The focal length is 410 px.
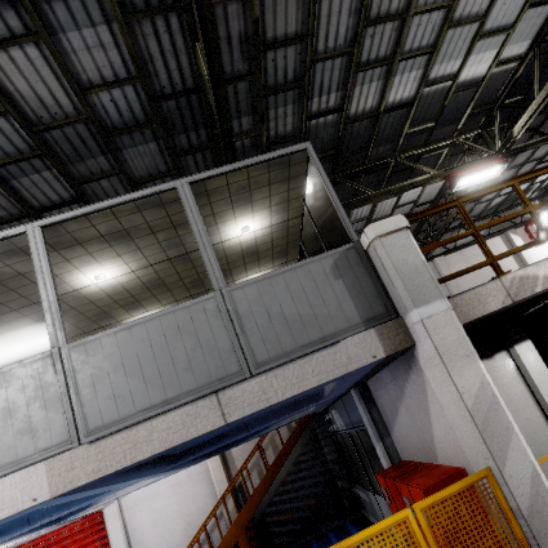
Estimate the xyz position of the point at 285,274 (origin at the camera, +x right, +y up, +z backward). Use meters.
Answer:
(0.18, -0.01, -5.48)

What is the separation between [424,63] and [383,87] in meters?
0.96

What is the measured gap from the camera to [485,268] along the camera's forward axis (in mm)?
18152

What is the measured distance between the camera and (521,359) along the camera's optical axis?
27.2 ft

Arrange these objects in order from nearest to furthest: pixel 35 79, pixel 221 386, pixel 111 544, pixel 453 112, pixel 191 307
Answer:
pixel 221 386 → pixel 191 307 → pixel 35 79 → pixel 453 112 → pixel 111 544

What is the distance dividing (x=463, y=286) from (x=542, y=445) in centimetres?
1093

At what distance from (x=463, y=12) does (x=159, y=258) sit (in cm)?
737

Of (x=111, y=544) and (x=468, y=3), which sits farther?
(x=111, y=544)

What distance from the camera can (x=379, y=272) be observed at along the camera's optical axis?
5.44 m

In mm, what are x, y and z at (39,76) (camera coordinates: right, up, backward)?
(-3258, 2761, -6251)

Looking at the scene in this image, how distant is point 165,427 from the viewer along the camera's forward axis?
4754 mm

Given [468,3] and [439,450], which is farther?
[468,3]

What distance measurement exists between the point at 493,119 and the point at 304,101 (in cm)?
669

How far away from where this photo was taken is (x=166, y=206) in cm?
640

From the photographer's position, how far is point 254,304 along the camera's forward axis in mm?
5328

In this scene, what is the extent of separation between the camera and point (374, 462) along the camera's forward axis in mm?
15209

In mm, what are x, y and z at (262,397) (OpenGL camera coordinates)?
(-117, -1463, -4844)

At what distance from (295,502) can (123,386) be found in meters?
12.3

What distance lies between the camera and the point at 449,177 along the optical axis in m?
11.0

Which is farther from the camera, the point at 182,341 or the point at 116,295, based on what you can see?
the point at 116,295

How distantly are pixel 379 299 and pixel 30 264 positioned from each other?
5.15 metres

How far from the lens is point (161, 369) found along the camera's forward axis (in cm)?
504

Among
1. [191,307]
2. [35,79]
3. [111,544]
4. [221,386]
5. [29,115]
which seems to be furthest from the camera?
[111,544]
